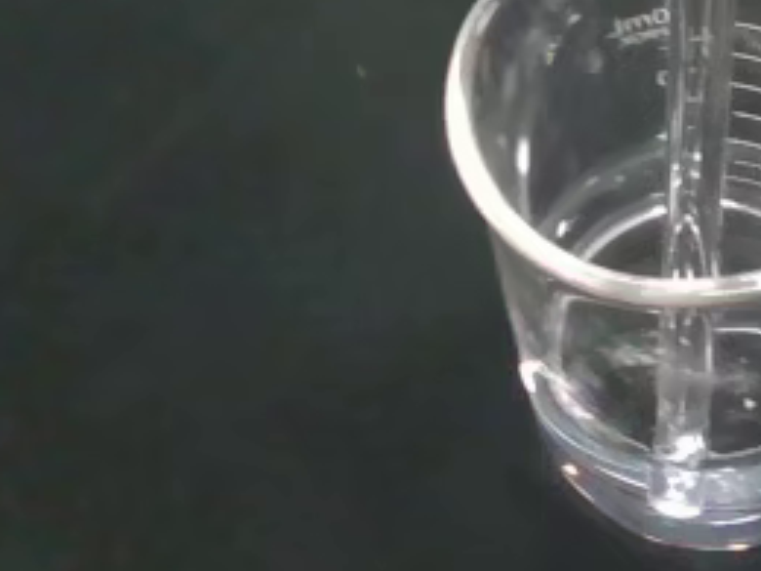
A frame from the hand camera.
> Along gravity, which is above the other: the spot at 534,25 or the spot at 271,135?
the spot at 534,25
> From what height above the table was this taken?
roughly 296 mm
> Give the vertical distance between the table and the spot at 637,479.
roughly 29 mm
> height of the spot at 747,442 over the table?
roughly 45 mm
